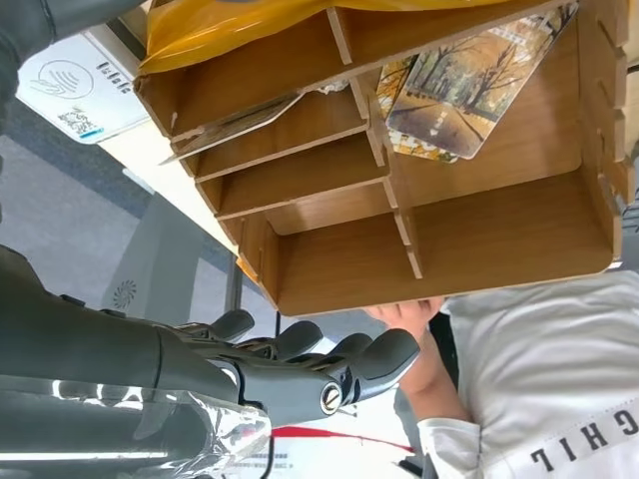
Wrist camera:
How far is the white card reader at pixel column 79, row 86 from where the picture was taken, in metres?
0.249 m
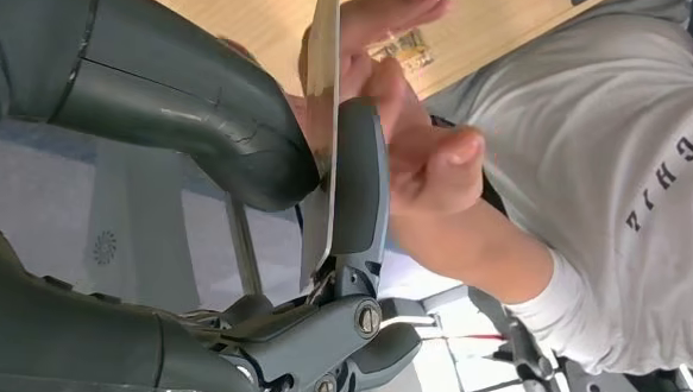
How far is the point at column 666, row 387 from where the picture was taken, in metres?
1.598 m
